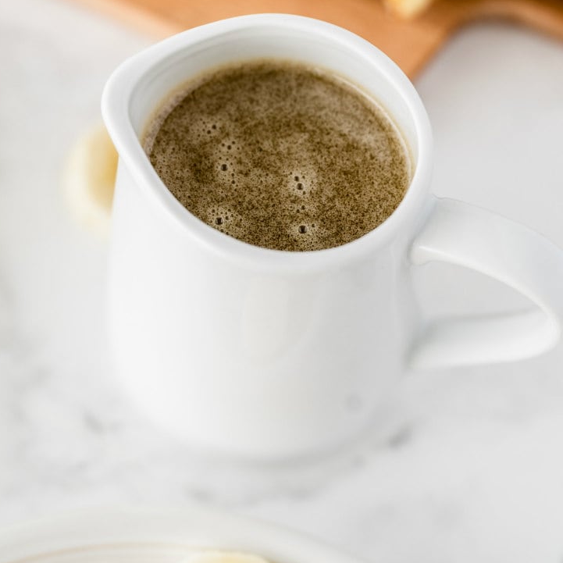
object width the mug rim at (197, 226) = 7cm
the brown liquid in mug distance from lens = 34cm
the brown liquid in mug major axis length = 6cm
